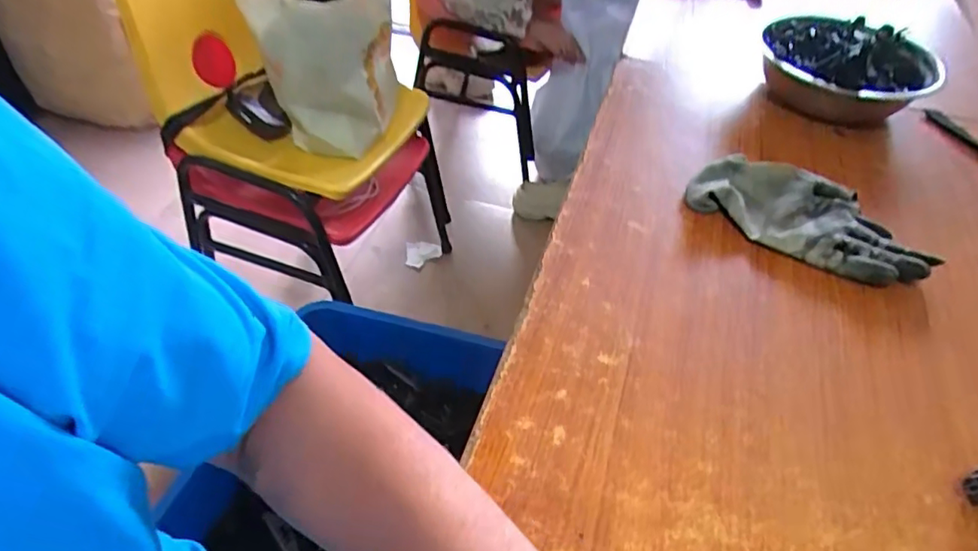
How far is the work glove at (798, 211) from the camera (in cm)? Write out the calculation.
Edge pixels: (701, 170), (937, 266)
Real size ≈ 23.4 cm
Size in pixels = √((937 − 701)² + (266 − 170)²) = 255 px
Focal length ≈ 580 px
Depth = focal length × real size ÷ size in pixels = 580 × 23.4 ÷ 255 = 53.2 cm
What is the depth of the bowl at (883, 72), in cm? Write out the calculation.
Edge pixels: (762, 68), (946, 72)
Real size ≈ 22.2 cm
Size in pixels = √((946 − 762)² + (72 − 68)²) = 184 px
Depth = focal length × real size ÷ size in pixels = 580 × 22.2 ÷ 184 = 70.0 cm
